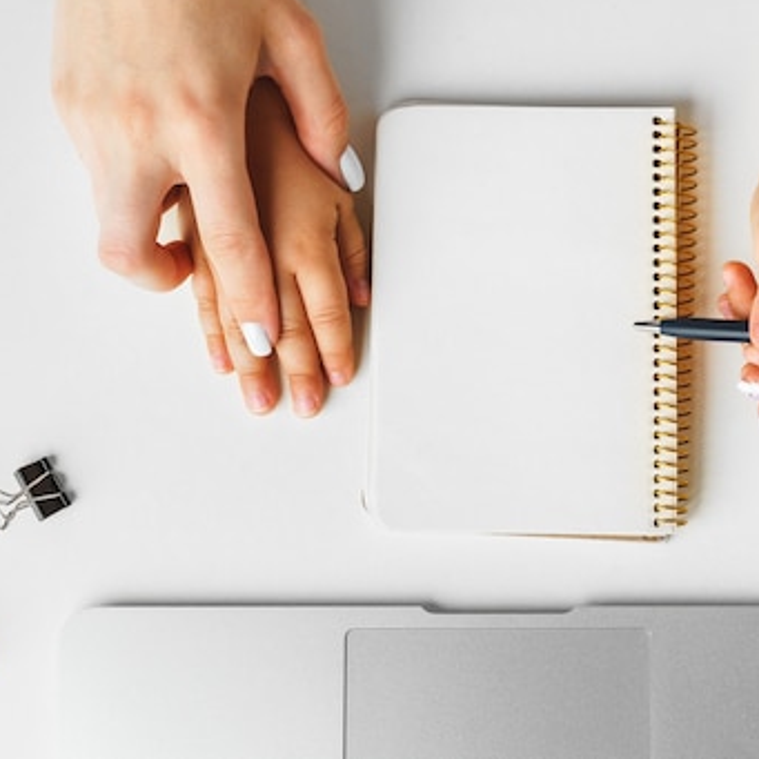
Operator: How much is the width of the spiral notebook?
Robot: Around 119 mm across.
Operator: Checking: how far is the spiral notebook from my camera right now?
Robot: I'd say 770 mm.
